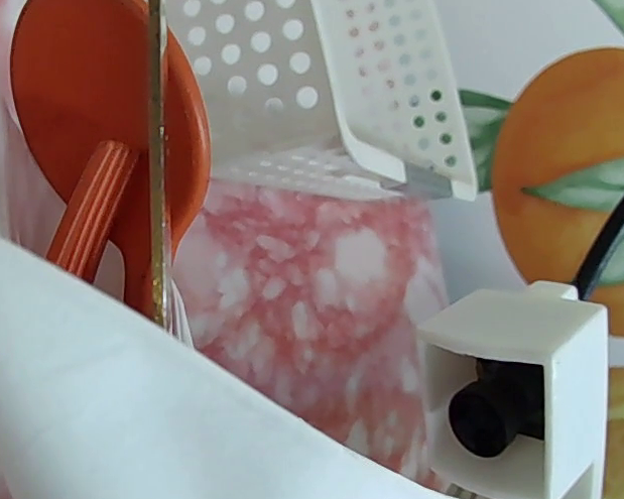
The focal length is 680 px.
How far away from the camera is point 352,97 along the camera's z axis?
0.463m

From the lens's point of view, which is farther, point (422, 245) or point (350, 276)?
point (422, 245)

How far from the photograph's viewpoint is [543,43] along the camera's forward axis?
591mm

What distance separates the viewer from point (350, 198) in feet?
1.434

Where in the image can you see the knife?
[155, 114]

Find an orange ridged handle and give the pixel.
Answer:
(90,215)

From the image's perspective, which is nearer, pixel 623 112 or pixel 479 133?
pixel 623 112

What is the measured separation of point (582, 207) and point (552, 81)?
0.389ft

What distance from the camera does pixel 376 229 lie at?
48.7 centimetres

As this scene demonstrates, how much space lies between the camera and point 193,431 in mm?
67

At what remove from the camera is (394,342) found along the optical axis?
487 mm

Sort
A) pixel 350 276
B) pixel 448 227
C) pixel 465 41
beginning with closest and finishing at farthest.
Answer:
pixel 350 276 < pixel 465 41 < pixel 448 227

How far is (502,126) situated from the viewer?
0.626 metres

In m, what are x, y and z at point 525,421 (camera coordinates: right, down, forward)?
(0.049, 0.036, 0.143)

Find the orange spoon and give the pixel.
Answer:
(90,76)

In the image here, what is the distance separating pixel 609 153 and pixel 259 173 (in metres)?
0.413

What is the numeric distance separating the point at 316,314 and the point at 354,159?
0.143 metres

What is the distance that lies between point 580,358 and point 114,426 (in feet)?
0.366

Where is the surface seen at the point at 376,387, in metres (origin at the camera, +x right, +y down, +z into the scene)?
(0.044, 0.090, 0.447)

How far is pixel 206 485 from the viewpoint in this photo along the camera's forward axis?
6.7cm

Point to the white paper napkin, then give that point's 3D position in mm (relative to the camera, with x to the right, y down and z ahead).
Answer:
(123,439), at (-18, 19, 64)
